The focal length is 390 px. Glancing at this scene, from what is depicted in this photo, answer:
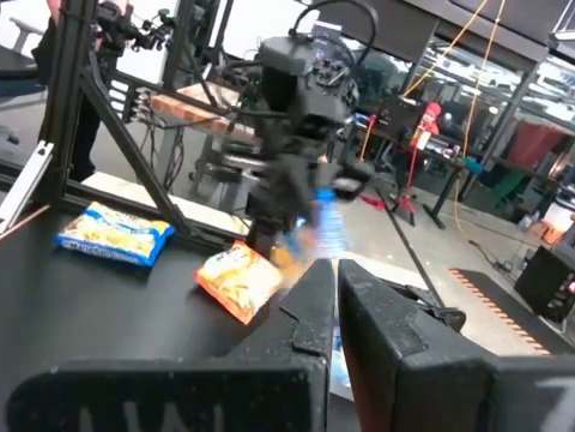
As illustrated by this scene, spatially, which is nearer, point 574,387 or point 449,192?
point 574,387

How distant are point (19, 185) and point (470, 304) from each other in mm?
2913

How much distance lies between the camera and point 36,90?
87.39 inches

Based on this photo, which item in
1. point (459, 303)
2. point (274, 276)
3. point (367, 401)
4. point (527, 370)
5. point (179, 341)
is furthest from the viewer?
point (459, 303)

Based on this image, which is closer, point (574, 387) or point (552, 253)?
point (574, 387)

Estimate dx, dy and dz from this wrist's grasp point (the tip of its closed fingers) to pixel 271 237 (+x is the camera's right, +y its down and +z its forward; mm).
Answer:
(-43, 18, 574)

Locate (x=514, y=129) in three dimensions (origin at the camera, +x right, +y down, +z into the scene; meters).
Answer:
(2.586, -0.990, 4.308)

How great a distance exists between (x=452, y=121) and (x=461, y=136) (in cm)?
19.4

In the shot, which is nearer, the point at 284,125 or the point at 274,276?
the point at 284,125

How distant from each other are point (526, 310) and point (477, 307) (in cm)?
60.4

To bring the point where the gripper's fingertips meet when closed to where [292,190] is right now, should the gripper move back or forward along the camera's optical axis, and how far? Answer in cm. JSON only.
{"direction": "forward", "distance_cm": 29.1}

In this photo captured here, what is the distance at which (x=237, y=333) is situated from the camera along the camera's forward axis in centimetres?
53.5

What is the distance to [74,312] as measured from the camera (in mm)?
472

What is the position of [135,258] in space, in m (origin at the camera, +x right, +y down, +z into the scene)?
(-0.216, 0.060, 0.569)

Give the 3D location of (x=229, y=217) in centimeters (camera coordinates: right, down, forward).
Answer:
(-12.0, 0.3, 82.5)

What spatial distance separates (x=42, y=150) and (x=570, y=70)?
509.2 centimetres

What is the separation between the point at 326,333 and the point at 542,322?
361.2cm

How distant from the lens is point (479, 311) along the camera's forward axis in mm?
2769

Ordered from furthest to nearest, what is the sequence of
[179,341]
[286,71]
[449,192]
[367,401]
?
[449,192]
[179,341]
[286,71]
[367,401]

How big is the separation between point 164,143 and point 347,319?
5.755 ft

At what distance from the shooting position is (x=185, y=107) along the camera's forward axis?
1.645m

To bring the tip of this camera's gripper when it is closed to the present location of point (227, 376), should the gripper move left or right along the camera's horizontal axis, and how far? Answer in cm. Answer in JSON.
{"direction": "left", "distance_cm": 2.1}

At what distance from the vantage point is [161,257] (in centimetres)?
63.4

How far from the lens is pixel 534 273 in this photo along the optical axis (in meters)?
3.256

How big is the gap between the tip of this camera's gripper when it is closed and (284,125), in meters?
0.349

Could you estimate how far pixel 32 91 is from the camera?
2.203 meters

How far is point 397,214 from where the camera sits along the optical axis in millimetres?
4219
